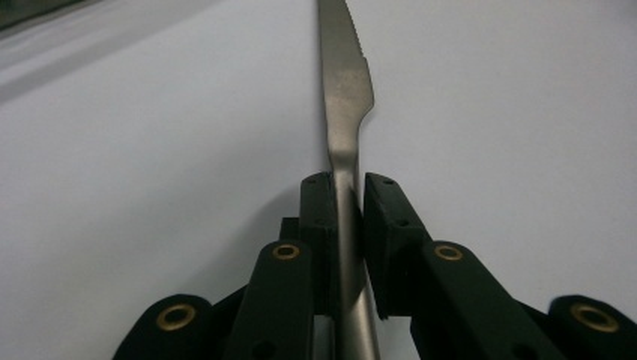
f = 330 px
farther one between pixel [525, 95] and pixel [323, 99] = pixel [525, 95]
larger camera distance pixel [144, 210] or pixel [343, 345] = pixel [144, 210]
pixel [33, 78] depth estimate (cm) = 12.6
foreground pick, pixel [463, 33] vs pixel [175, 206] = pixel [175, 206]
